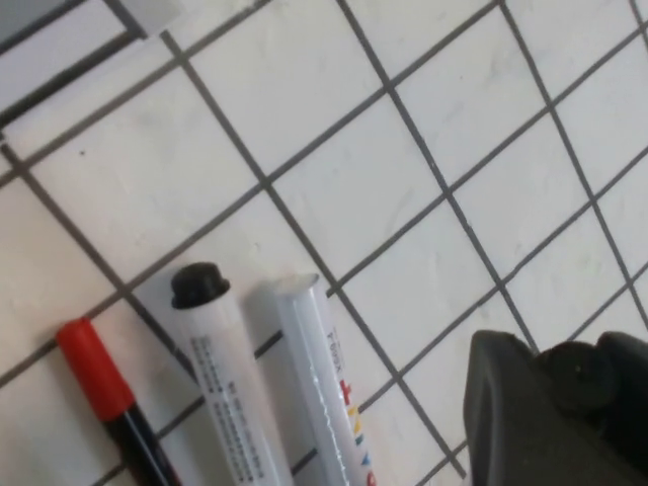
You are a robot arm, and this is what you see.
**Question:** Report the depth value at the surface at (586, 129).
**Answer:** roughly 231 mm

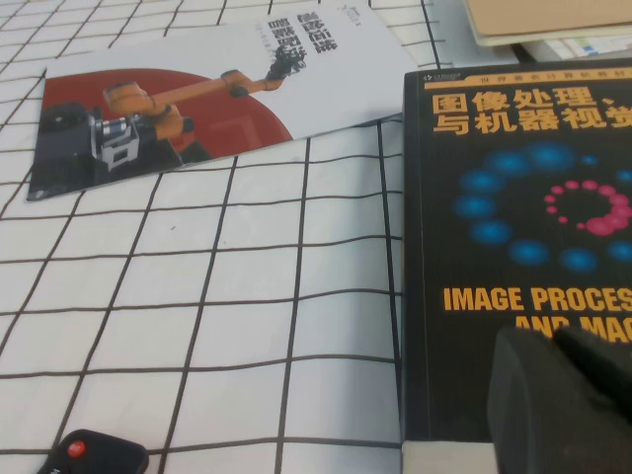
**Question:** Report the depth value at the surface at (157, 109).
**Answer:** roughly 461 mm

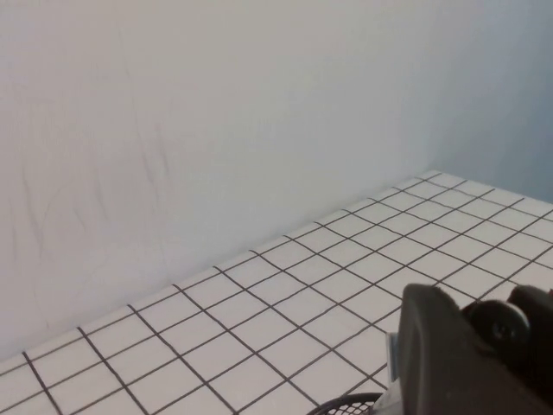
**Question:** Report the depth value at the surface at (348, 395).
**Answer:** roughly 385 mm

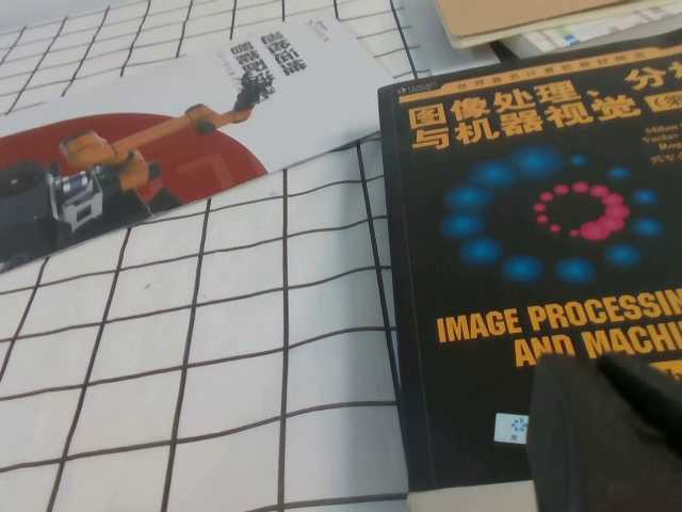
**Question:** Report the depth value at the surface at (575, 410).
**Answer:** roughly 86 mm

